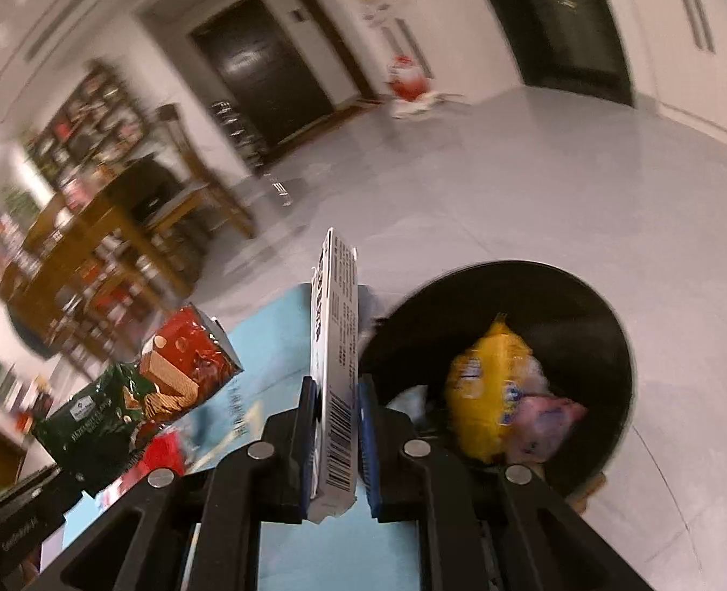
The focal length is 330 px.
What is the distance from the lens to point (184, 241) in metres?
1.870

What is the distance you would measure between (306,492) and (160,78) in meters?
3.372

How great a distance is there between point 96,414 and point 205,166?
1912 millimetres

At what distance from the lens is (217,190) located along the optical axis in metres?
1.681

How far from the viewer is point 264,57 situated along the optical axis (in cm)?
331.2

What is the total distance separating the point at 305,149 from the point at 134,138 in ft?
5.444

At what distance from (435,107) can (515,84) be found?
62.7 cm

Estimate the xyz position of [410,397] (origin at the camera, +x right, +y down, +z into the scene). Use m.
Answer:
(0.043, 0.091, 0.287)

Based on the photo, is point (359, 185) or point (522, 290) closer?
point (522, 290)

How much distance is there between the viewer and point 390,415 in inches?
3.83

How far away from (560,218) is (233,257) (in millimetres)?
1560

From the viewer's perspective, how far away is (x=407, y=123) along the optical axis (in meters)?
2.059

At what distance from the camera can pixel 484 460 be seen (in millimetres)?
272

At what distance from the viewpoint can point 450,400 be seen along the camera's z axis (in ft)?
0.977

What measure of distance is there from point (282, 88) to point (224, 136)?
4.893 feet

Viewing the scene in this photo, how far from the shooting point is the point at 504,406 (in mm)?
262

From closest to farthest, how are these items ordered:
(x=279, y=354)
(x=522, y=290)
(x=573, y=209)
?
1. (x=522, y=290)
2. (x=279, y=354)
3. (x=573, y=209)

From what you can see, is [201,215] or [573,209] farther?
[201,215]

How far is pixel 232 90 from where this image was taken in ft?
11.236

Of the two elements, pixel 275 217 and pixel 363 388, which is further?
pixel 275 217

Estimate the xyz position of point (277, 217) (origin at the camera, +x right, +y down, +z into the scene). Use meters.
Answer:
(-0.482, -0.442, 1.804)

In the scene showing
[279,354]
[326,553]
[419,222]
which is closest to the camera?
[326,553]

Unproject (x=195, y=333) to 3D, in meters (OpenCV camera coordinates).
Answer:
(-0.085, 0.019, 0.153)
